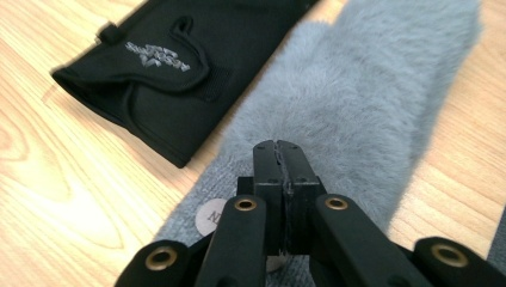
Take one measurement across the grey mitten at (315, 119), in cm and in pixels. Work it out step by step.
Physical span ≈ 9.1 cm
Edge pixels: (259, 83), (408, 180)
Apparent span = √((408 − 259)² + (180 − 83)²) = 178 px
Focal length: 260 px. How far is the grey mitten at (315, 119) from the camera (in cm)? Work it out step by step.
Distance from the camera = focal length × physical span / apparent span = 260 × 9.1 / 178 = 13.3 cm
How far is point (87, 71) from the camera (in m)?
0.139
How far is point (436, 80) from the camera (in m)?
0.153
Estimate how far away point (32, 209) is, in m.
0.130
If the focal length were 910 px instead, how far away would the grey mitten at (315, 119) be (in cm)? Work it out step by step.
Distance from the camera = focal length × physical span / apparent span = 910 × 9.1 / 178 = 46.5 cm
